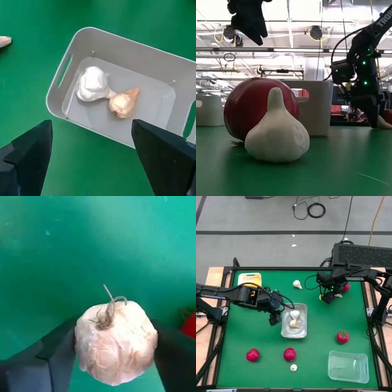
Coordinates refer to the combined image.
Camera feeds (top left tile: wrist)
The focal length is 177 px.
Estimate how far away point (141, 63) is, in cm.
28.3
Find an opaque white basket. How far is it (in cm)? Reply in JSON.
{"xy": [183, 68], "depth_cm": 25.3}
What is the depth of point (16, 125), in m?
0.31
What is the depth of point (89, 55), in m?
0.32
